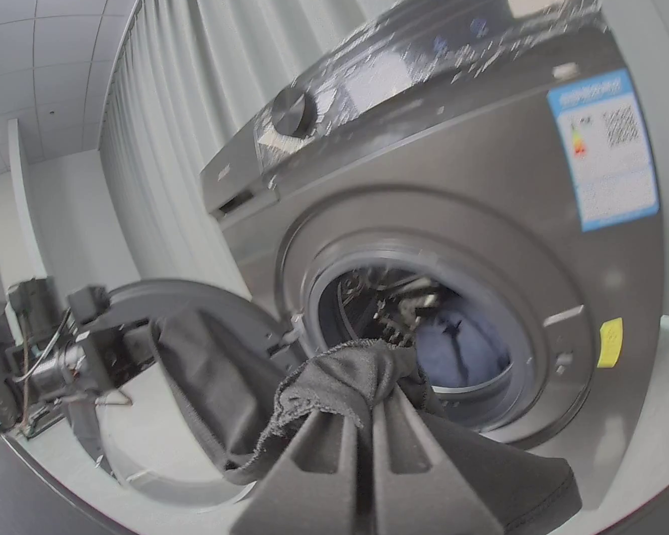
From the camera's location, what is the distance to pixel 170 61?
1.180 meters

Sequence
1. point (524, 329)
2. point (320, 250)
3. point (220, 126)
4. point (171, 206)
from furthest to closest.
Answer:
point (171, 206) > point (220, 126) > point (320, 250) > point (524, 329)

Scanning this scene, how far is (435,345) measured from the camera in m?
0.521

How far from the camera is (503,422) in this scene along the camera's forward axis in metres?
0.285

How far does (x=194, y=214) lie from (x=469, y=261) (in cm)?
167.4

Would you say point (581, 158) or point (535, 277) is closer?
point (581, 158)

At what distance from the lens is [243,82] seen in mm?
926

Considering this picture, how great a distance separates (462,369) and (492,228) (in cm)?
39.9

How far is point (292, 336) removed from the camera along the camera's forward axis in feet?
1.463

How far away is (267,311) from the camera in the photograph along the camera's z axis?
439 mm

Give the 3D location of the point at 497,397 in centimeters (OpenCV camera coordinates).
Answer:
(22.4, 19.2, 31.5)

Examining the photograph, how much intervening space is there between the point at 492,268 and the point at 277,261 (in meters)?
0.299

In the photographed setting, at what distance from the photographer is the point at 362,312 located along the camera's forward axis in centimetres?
64.1

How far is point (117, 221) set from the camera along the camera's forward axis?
307.8 cm

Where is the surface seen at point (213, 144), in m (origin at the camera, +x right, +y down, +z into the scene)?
(-0.619, -0.598, 1.163)

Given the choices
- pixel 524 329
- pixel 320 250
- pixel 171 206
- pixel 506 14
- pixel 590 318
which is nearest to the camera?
pixel 506 14

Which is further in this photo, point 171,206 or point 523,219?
point 171,206

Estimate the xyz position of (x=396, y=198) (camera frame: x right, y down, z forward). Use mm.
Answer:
(61, -68, 246)

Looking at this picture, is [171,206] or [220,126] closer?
[220,126]

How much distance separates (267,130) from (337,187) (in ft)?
0.410

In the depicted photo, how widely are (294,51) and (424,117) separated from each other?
0.873 meters

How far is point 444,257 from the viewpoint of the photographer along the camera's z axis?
0.244 m

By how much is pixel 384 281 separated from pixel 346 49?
0.556m
